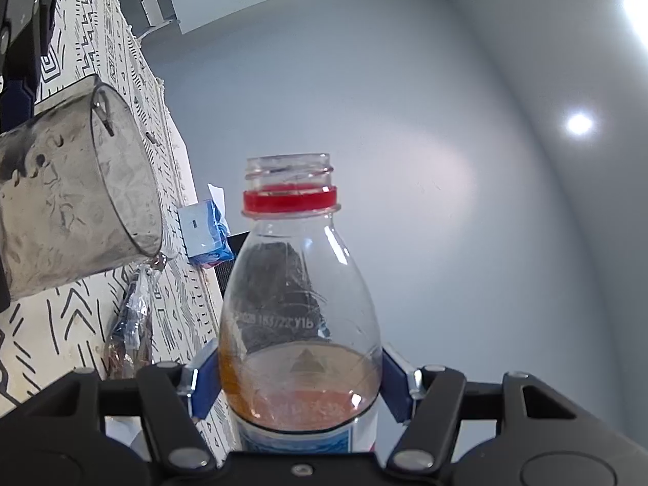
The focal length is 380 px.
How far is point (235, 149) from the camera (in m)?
1.788
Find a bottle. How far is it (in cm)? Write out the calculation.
Location: (299, 335)
Edge pixels: (223, 303), (371, 303)
Apparent span = 371 − 223 = 148 px
True span ≈ 4.6 cm
Distance from the camera = focal length × true span ÷ apparent span = 380 × 4.6 ÷ 148 = 11.8 cm
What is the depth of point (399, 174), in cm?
181.9
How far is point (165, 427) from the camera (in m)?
0.067
